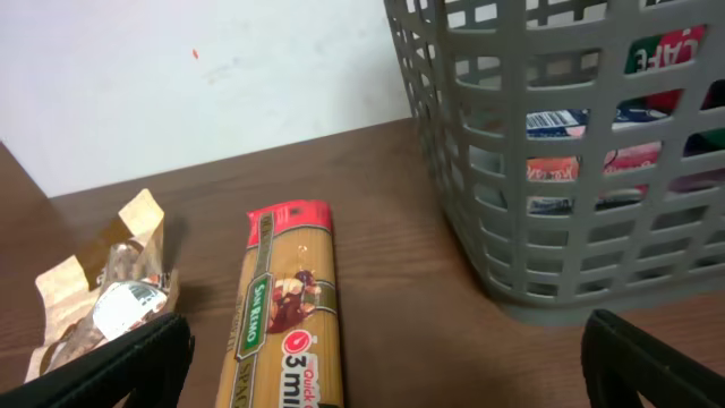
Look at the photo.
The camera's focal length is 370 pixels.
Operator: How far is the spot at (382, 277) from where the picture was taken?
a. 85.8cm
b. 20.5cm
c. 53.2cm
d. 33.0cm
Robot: d
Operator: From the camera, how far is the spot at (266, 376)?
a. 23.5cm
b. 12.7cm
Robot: a
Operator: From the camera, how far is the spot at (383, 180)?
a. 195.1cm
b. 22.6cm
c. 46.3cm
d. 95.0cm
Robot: c
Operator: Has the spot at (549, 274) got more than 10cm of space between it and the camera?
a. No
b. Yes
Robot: b
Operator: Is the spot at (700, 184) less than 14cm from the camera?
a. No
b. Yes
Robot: a
